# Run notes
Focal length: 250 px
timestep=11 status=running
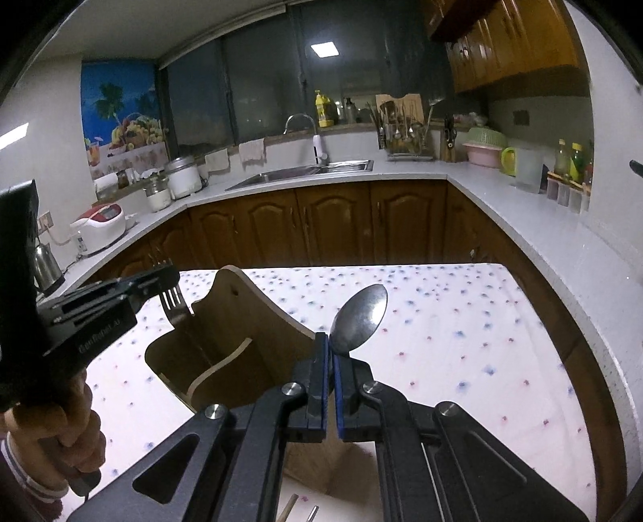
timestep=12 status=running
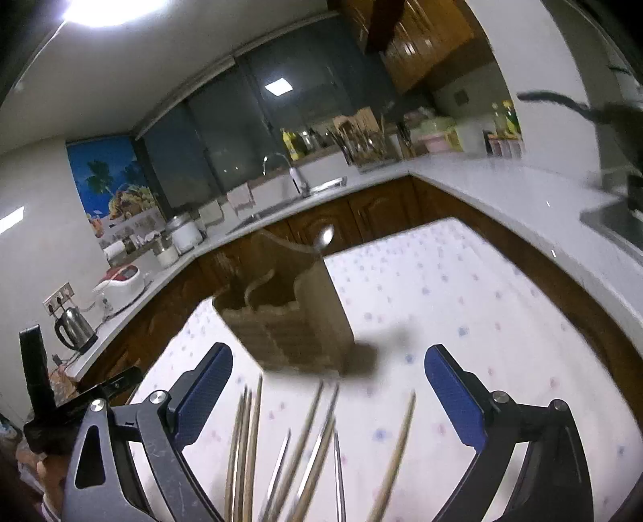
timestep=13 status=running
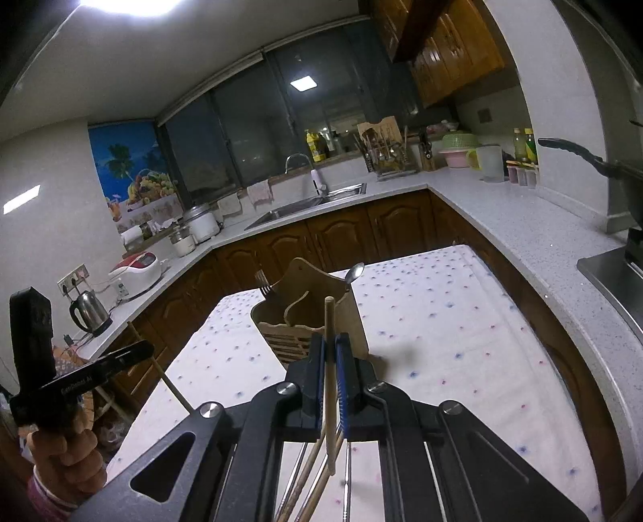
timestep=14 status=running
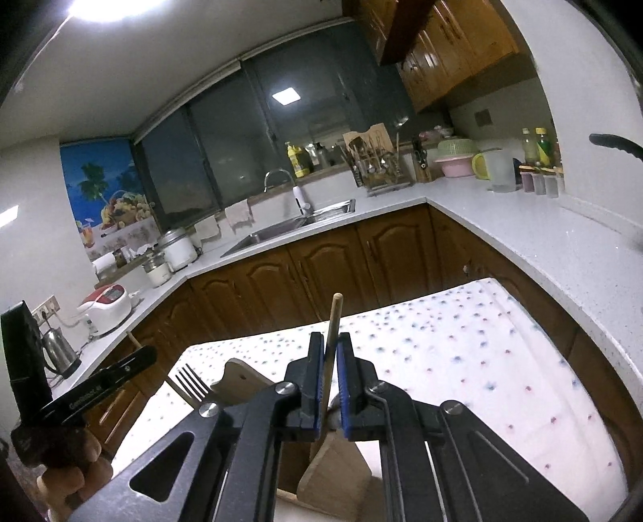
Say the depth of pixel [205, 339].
I'd say 1386 millimetres.
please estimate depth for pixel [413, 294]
That's 1241 millimetres.
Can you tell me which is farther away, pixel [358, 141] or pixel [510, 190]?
Farther: pixel [358, 141]
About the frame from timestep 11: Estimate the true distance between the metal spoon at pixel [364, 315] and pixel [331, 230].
About 1117 millimetres.
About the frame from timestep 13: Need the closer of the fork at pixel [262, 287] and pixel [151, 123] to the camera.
Should be the fork at pixel [262, 287].
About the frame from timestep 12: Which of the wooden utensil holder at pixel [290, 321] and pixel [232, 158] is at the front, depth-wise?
The wooden utensil holder at pixel [290, 321], by the look of it.
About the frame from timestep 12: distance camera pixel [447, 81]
Close to 1051 millimetres.
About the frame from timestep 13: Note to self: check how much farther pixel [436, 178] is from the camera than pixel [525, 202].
I'd say 634 millimetres.
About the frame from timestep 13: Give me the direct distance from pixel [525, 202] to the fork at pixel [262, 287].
Around 799 millimetres.
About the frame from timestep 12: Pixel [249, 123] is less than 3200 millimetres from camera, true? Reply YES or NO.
YES
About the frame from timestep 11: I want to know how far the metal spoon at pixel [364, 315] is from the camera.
About 113 millimetres.
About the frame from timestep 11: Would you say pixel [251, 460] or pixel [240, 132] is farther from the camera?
Pixel [240, 132] is further away.
